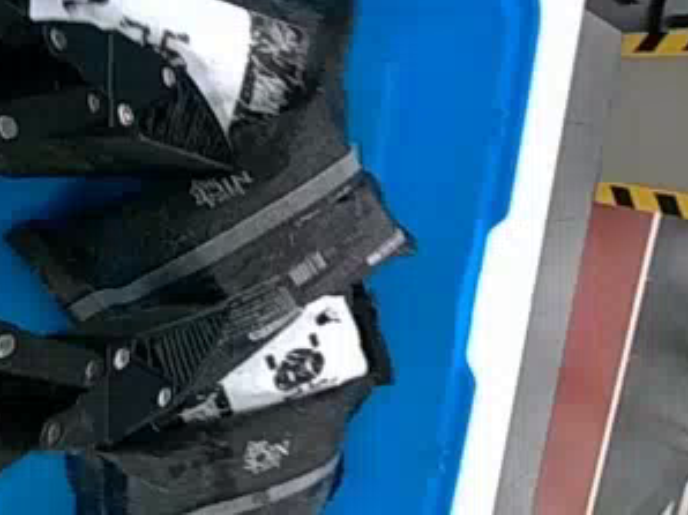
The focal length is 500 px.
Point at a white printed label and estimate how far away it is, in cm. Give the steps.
Pixel: (310, 359)
Endpoints: (222, 385), (357, 331)
Span in pixels = √((357 - 222)² + (385 - 331)²) = 145 px
Real span ≈ 6.6 cm
Distance = focal length · real span / span in pixels = 500 · 6.6 / 145 = 22.8 cm
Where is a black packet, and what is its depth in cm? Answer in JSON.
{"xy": [298, 19], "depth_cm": 21.4}
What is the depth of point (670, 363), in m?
3.906
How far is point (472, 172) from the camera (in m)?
0.252
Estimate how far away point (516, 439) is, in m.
2.220
